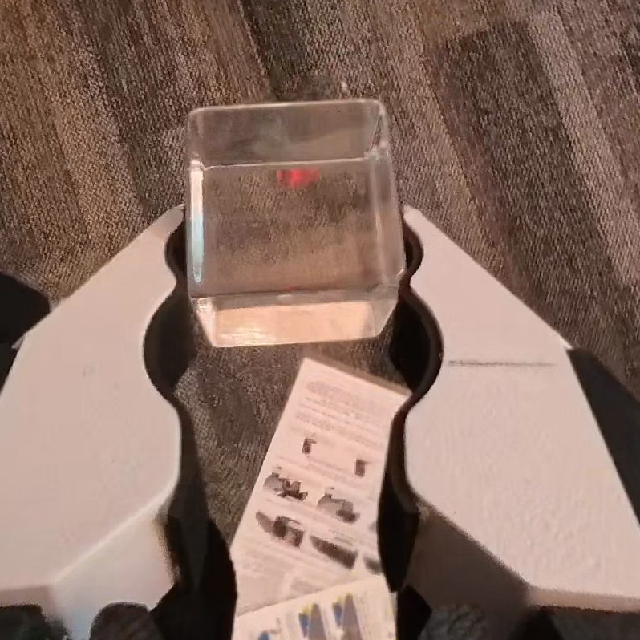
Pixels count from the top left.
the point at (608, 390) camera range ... 8.9 centimetres
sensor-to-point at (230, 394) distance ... 99.4 centimetres
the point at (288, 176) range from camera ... 11.5 centimetres
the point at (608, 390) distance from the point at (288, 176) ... 6.3 centimetres
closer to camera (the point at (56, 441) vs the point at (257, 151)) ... the point at (56, 441)
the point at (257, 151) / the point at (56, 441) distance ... 6.3 centimetres
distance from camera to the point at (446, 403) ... 8.6 centimetres
